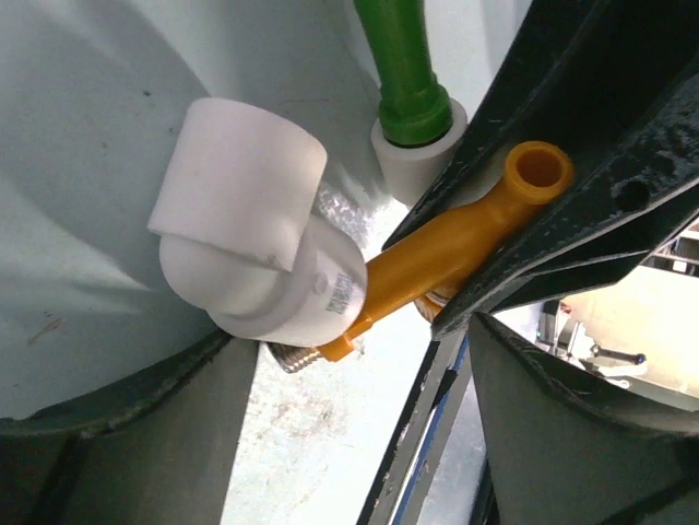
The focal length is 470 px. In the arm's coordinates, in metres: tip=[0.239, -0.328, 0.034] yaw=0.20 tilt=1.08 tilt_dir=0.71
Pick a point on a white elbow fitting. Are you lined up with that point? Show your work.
White elbow fitting: at (261, 263)
Where the gripper would land if lowered vertically: (357, 319)
Offset right in the image ≈ -0.041 m
Offset up in the image ≈ 0.036 m
Image right, in the arm's axes = (cos(yaw), sin(yaw)) = (cos(0.20), sin(0.20)) = (0.980, 0.199)
Image up, in the arm's axes = (-sin(yaw), cos(yaw)) = (-0.199, 0.980)
Move = offset right × image right + offset up × image up = -0.041 × (0.980, 0.199) + 0.036 × (-0.199, 0.980) = (-0.047, 0.027) m
New position = tip + move = (0.239, -0.328) + (-0.047, 0.027) = (0.192, -0.301) m
Length of the move = √((-0.047)² + 0.027²) = 0.054 m
Lined up (within 0.02 m)? 0.054 ≥ 0.02, so no
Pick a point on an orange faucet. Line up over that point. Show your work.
Orange faucet: at (422, 270)
Where the gripper would land if lowered vertically: (357, 319)
Offset right in the image ≈ 0.018 m
Offset up in the image ≈ 0.013 m
Image right, in the arm's axes = (cos(yaw), sin(yaw)) = (cos(0.20), sin(0.20)) = (0.980, 0.199)
Image up, in the arm's axes = (-sin(yaw), cos(yaw)) = (-0.199, 0.980)
Move = offset right × image right + offset up × image up = 0.018 × (0.980, 0.199) + 0.013 × (-0.199, 0.980) = (0.015, 0.016) m
New position = tip + move = (0.239, -0.328) + (0.015, 0.016) = (0.254, -0.312) m
Length of the move = √(0.015² + 0.016²) = 0.022 m
Already lined up (within 0.02 m)? 0.022 ≥ 0.02, so no
